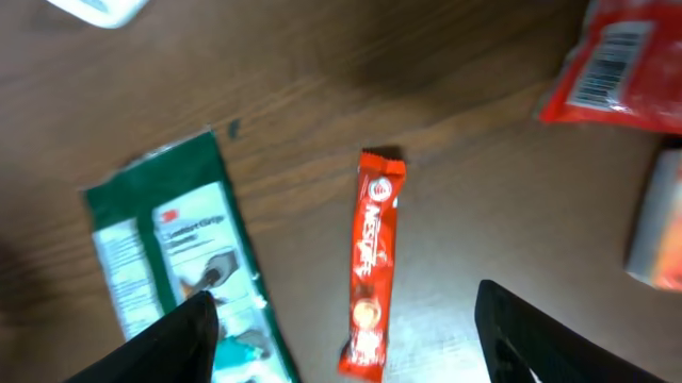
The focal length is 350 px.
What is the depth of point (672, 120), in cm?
17.4
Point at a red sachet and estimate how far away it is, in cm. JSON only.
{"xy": [619, 84], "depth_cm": 17.6}
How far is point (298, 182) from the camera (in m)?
0.250
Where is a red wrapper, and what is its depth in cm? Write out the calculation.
Pixel: (382, 171)
Edges: (352, 265), (392, 270)
Size in the image = sqrt((392 - 352)**2 + (270 - 265)**2) = 40 px
True size ~ 2.7 cm
Depth = focal length * true size / size in the image = 350 * 2.7 / 40 = 23.6 cm
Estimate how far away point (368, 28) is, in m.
0.232
